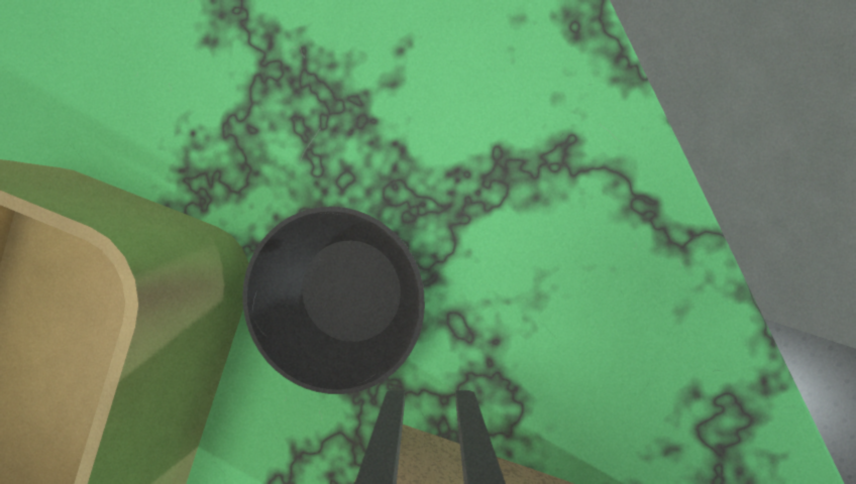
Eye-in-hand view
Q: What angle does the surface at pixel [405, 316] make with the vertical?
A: 35 deg
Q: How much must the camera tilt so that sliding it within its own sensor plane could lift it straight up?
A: 82 deg
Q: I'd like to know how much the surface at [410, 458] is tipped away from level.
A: 90 deg
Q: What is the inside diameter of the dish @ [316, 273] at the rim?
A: 76 millimetres
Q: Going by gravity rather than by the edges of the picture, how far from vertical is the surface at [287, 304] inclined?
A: 36 deg
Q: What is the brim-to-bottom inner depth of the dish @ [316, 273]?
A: 26 millimetres
